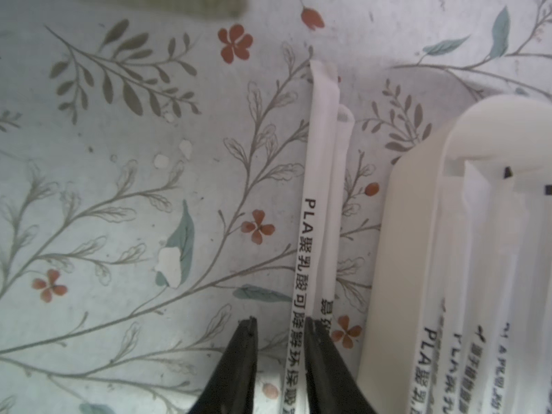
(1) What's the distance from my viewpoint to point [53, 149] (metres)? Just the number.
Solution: 0.098
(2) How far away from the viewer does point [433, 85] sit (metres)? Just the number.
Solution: 0.116
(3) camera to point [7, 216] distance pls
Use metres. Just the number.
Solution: 0.096
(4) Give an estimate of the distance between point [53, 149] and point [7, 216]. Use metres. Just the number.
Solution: 0.031
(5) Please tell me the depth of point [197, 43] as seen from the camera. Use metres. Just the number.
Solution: 0.104
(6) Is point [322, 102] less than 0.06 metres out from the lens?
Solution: no
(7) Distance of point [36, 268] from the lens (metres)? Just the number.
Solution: 0.097
